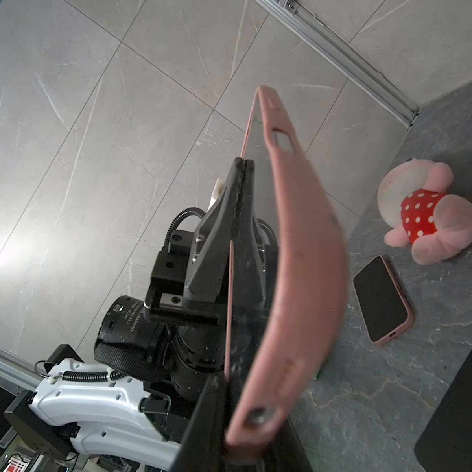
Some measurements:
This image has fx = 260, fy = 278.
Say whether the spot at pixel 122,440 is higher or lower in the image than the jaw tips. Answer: The spot at pixel 122,440 is lower in the image.
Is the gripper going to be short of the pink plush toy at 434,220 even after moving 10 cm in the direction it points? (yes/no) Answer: yes
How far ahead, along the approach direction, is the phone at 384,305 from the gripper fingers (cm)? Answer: Around 26.2 cm forward.
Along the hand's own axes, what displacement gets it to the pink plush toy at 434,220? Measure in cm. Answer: Shift 23.8 cm right, 4.4 cm down and 24.5 cm forward.
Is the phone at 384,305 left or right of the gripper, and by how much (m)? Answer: It comes to 0.216 m right.
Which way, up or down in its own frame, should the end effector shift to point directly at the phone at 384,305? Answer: For pointing at the phone at 384,305, the required vertical shift in the gripper's frame is down.
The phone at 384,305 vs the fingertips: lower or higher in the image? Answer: In the image, the phone at 384,305 appears higher than the fingertips.
